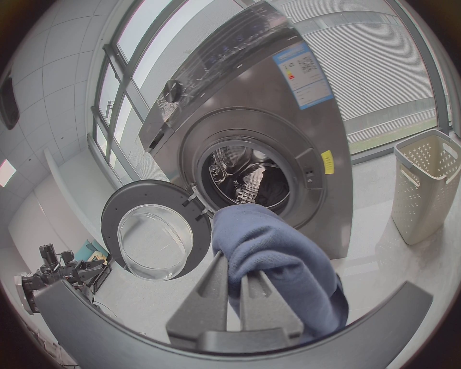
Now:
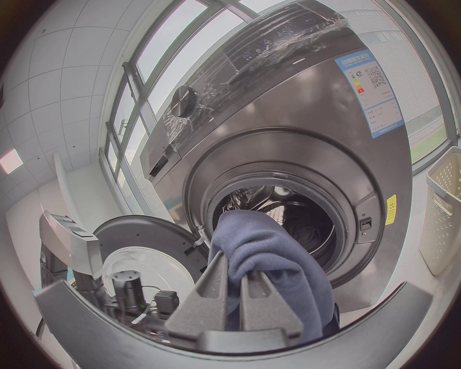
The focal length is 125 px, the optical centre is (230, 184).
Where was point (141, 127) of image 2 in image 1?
[128, 105]
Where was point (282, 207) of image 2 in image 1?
[260, 169]
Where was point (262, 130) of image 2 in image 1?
[227, 109]
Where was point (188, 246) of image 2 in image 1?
[184, 199]
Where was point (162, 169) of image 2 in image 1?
[160, 142]
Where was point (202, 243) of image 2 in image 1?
[195, 197]
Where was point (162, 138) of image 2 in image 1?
[158, 117]
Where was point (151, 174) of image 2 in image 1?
[150, 146]
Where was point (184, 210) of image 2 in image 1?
[179, 172]
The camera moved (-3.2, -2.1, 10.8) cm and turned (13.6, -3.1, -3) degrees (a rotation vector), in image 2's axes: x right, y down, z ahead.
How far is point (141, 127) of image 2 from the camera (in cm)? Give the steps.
Same point in image 1: (128, 105)
Lens distortion: too large to triangulate
Depth ≈ 151.3 cm
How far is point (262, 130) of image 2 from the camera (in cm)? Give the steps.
Same point in image 1: (227, 109)
Lens distortion: too large to triangulate
Depth ≈ 16.9 cm
